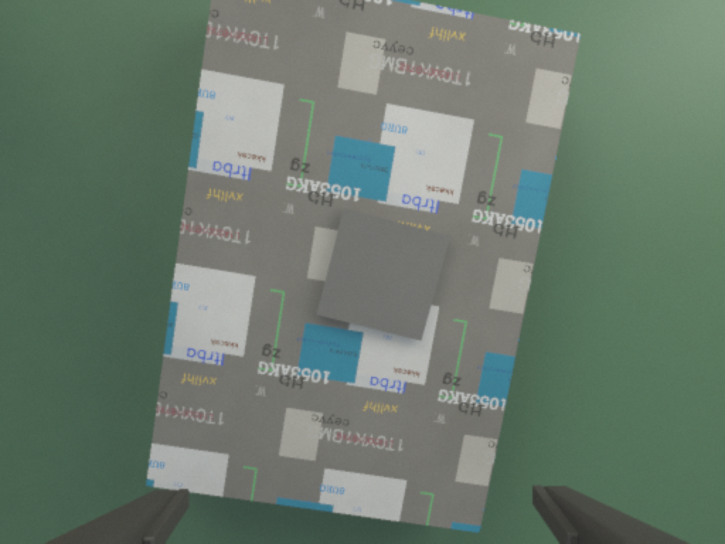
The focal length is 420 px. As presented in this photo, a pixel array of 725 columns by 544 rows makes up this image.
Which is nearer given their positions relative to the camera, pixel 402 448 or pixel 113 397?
pixel 402 448

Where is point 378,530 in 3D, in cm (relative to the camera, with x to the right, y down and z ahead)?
(1.0, 15.5, 25.3)

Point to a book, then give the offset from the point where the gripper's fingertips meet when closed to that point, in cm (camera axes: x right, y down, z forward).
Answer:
[269,231], offset (-4.4, -7.5, 9.4)

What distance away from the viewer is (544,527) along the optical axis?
25.6 centimetres

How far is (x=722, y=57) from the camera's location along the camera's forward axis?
23.4cm

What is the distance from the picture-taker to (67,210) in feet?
0.757

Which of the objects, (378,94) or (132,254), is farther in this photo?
(132,254)

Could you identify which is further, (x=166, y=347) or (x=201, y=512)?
(x=201, y=512)

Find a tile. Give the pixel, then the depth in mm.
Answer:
(383, 274), 200 mm

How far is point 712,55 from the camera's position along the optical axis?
0.234 metres

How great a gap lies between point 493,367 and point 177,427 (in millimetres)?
158

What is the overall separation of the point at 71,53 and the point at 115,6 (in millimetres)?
34

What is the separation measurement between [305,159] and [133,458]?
0.648 feet

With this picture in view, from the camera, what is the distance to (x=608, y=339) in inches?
9.70

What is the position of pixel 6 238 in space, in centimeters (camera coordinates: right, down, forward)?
(-19.5, -1.8, 23.1)

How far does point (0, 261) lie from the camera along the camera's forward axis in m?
0.232

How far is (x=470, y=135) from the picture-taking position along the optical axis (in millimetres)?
199

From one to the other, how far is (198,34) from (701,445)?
0.373m

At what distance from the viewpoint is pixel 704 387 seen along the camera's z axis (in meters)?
0.251
